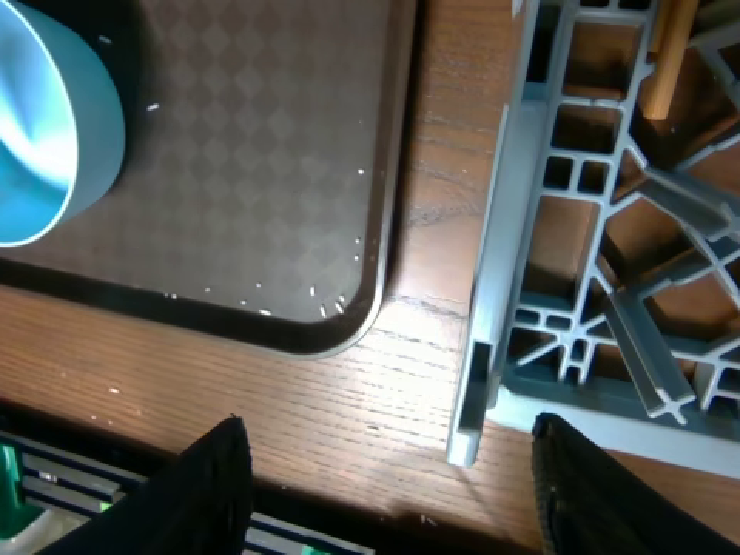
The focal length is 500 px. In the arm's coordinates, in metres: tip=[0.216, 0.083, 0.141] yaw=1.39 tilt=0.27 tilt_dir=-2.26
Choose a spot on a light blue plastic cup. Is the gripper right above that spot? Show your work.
Light blue plastic cup: pixel (3, 84)
Where the gripper would land: (459, 258)
Error right in the picture ≈ -0.247 m
Error up in the picture ≈ 0.081 m
Picture right, in the arm's axes = (cos(yaw), sin(yaw)) = (cos(1.39), sin(1.39)) = (0.180, 0.984)
Picture up, in the arm's axes = (-sin(yaw), cos(yaw)) = (-0.984, 0.180)
Move = error right × picture right + error up × picture up = -0.247 × (0.180, 0.984) + 0.081 × (-0.984, 0.180) = (-0.124, -0.228) m
New position = tip + move = (0.216, 0.083) + (-0.124, -0.228) = (0.092, -0.145) m
Distance to move = √((-0.124)² + (-0.228)²) = 0.260 m
Lined up (within 0.02 m)? 0.260 ≥ 0.02, so no
